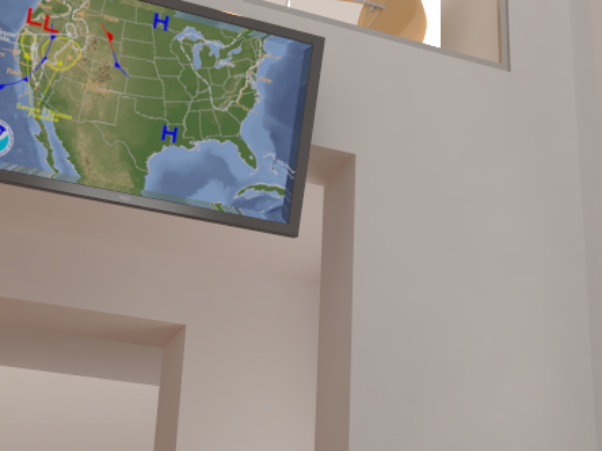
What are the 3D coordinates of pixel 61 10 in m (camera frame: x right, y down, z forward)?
(-0.87, -0.79, 4.48)

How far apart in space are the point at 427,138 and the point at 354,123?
346 millimetres

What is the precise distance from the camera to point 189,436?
688 centimetres

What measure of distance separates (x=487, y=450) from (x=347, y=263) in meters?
0.93

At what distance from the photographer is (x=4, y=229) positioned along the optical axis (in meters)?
6.92

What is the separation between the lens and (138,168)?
14.8ft

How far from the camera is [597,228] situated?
5214mm

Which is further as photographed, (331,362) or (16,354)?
(16,354)

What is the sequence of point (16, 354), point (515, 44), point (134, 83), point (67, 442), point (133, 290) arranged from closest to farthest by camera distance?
point (134, 83)
point (515, 44)
point (133, 290)
point (16, 354)
point (67, 442)

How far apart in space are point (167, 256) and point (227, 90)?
2699mm

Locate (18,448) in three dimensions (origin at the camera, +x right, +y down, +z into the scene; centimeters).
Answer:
(-238, 189, 1043)

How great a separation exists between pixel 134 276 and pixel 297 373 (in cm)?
112

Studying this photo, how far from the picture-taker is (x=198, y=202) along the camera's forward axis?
458 centimetres

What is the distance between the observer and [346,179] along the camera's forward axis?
5.06 m

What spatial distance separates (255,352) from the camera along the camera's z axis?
23.7ft

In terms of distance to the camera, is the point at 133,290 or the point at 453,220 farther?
the point at 133,290

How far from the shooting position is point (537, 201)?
5.28m

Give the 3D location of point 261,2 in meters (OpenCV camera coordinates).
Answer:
(-0.17, -0.95, 5.12)

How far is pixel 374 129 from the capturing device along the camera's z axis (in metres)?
5.09

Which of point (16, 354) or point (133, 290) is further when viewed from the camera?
point (16, 354)

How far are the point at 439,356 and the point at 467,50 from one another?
150 cm

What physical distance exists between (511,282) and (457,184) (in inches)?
18.9

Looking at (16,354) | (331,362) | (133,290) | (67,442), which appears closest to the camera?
(331,362)
